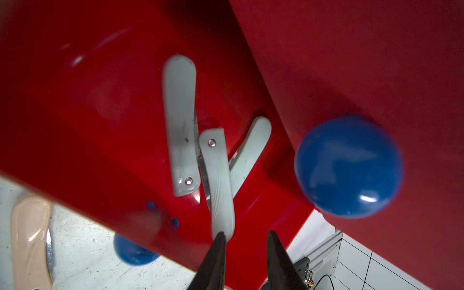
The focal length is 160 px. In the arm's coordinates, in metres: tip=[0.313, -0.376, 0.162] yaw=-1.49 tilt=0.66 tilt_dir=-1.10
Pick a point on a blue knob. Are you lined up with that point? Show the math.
Blue knob: at (348, 166)
Spot straight below the gripper: (203, 198)
Gap right in the image ≈ 0.002 m
Gap up in the image ≈ 0.055 m
Image right, in the arm's axes = (cos(yaw), sin(yaw)) = (cos(-1.49), sin(-1.49)) = (0.081, -0.997)
Image up, in the arm's axes = (-sin(yaw), cos(yaw)) = (0.997, 0.081)
Move = gap right * image right + gap up * image up = 0.002 * (0.081, -0.997) + 0.055 * (0.997, 0.081) = (0.055, 0.002) m
Target = tip + move = (0.313, -0.376) + (0.055, 0.002) = (0.368, -0.374) m
Distance to move = sqrt(0.055^2 + 0.002^2) = 0.055 m
Lined up (within 0.02 m)? 0.055 >= 0.02, so no
